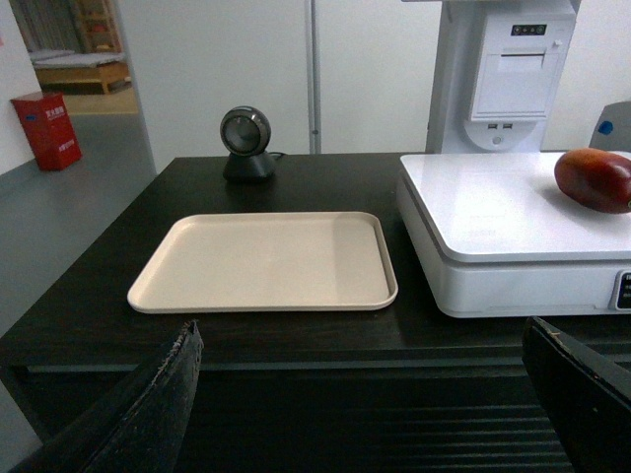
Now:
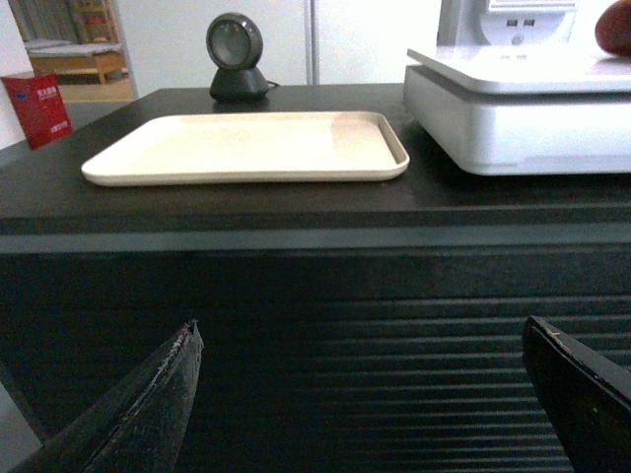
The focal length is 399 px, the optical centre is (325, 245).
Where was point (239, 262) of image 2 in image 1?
[260, 384]
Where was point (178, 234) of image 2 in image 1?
[212, 363]
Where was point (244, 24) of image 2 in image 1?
[253, 117]
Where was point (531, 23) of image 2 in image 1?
[510, 126]
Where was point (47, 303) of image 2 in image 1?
hidden
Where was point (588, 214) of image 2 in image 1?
hidden
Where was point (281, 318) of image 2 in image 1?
[293, 422]
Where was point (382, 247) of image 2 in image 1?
[375, 373]
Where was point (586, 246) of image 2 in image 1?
hidden
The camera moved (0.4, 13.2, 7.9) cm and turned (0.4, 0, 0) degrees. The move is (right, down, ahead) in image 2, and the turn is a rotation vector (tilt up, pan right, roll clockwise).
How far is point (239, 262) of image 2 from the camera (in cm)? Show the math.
Match in image 1: (260, 384)
Lens distortion: small
With the camera's turn undone = (260, 384) rotated by (-0.4, 0, 0) degrees = (260, 387)
Parallax in y = 387 − 262 = 125 px
Pixels from centre = 387 − 245 = 142 px
Depth = (focal length × move down − pixels from centre × move ahead) ÷ parallax = (399 × 13.2 − 142 × 7.9) ÷ 125 = (5266.8 − 1121.8) ÷ 125 = 4145 ÷ 125 = 33.2 cm
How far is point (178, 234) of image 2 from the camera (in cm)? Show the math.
Match in image 1: (212, 363)
Lens distortion: small
With the camera's turn undone = (212, 363) rotated by (-0.4, 0, 0) degrees = (212, 366)
Parallax in y = 366 − 234 = 132 px
Pixels from centre = 366 − 245 = 121 px
Depth = (focal length × move down − pixels from centre × move ahead) ÷ parallax = (399 × 13.2 − 121 × 7.9) ÷ 132 = (5266.8 − 955.9) ÷ 132 = 4310.9 ÷ 132 = 32.7 cm
